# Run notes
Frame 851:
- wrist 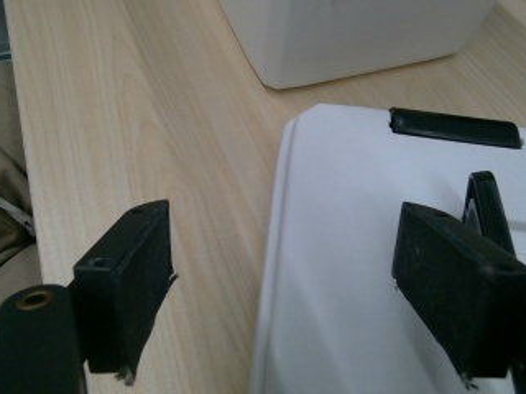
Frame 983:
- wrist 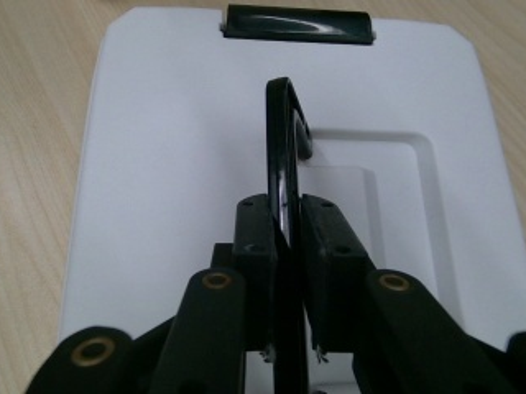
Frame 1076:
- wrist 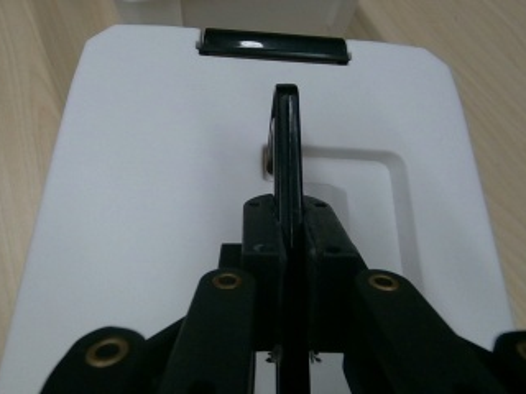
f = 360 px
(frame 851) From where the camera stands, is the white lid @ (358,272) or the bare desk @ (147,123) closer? The white lid @ (358,272) and the bare desk @ (147,123) differ in depth, and the closer of them is the white lid.
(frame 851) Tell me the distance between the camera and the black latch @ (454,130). The picture puts the black latch @ (454,130) at a depth of 18.9 cm.
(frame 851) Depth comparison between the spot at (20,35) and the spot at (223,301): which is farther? Seen from the camera, of the spot at (20,35) and the spot at (223,301) the further one is the spot at (20,35).
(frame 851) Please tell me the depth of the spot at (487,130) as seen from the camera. The z-distance from the camera to the spot at (487,130) is 19.1 cm.
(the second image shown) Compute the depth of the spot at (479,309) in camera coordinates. The camera sees the spot at (479,309) at a depth of 13.5 cm.
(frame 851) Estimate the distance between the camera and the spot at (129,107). The depth of the spot at (129,107) is 22.0 cm.
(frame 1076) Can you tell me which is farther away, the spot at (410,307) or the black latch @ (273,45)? Between the spot at (410,307) and the black latch @ (273,45), the object deeper in the scene is the black latch @ (273,45).
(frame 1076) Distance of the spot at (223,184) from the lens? The spot at (223,184) is at a depth of 13.2 cm.
